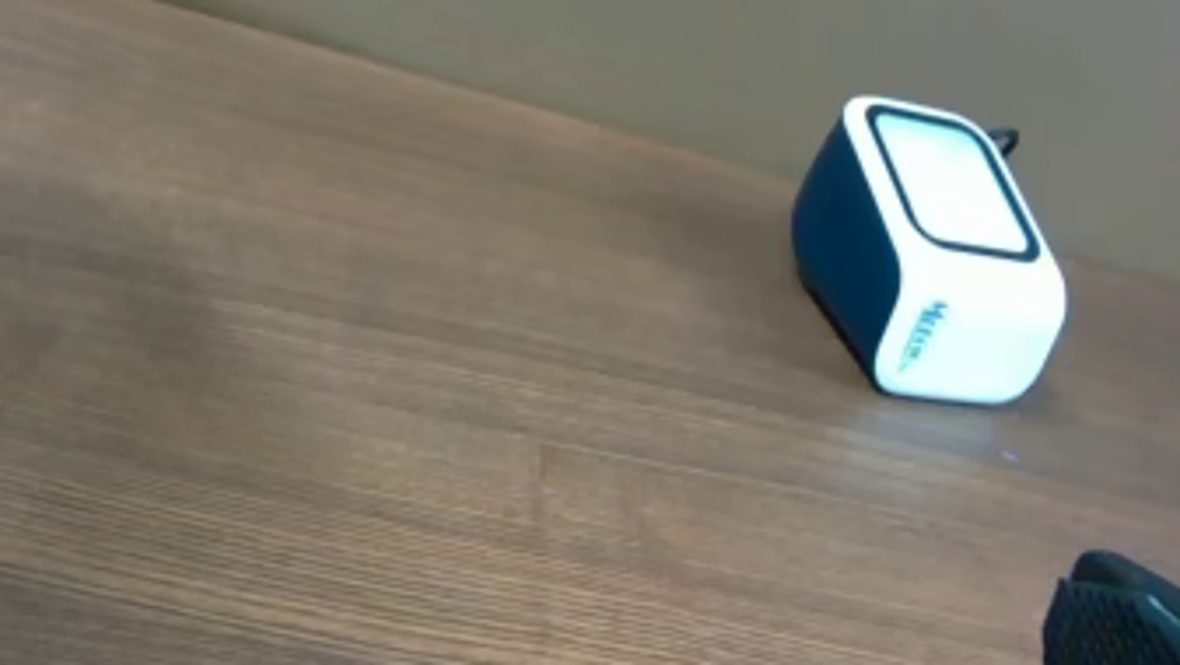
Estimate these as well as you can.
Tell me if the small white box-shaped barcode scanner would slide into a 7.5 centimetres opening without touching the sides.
No.
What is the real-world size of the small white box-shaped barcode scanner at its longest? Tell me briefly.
My estimate is 14.3 centimetres.
